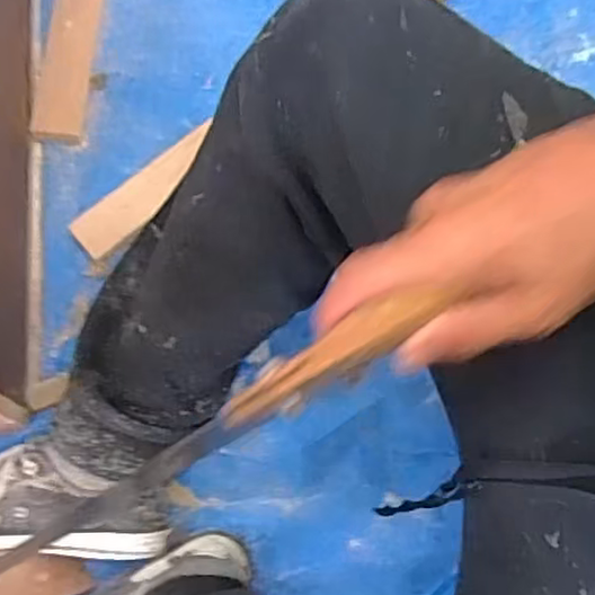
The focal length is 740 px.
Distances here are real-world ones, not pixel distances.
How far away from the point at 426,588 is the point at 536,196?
0.458m

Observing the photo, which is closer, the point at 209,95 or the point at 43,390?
the point at 43,390

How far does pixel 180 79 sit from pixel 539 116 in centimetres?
48.9

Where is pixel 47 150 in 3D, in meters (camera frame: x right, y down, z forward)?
(-0.276, -0.162, 0.813)

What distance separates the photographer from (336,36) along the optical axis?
0.489 m

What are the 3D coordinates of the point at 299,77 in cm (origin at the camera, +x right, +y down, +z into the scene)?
(0.1, -14.8, 50.1)

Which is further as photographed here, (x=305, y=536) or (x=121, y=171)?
(x=121, y=171)

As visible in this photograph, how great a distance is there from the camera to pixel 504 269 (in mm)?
322

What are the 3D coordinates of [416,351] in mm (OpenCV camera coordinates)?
(55, 25, 343)

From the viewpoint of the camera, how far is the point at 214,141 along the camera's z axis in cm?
55.5

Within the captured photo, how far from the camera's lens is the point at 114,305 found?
0.626 meters

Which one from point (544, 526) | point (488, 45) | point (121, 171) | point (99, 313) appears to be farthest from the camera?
point (121, 171)

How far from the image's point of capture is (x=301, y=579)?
68.0 centimetres

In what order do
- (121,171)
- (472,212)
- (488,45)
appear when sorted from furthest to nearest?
(121,171), (488,45), (472,212)

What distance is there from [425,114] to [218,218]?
0.175 m

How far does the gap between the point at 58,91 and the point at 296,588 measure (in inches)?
23.32

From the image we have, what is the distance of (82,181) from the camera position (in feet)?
2.654

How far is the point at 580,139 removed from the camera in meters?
0.334

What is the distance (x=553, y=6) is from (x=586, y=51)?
7.3cm

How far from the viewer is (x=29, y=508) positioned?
0.614m

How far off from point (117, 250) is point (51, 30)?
28.6cm

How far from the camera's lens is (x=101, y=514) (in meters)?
0.630

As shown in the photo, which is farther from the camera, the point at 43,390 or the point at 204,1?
the point at 204,1
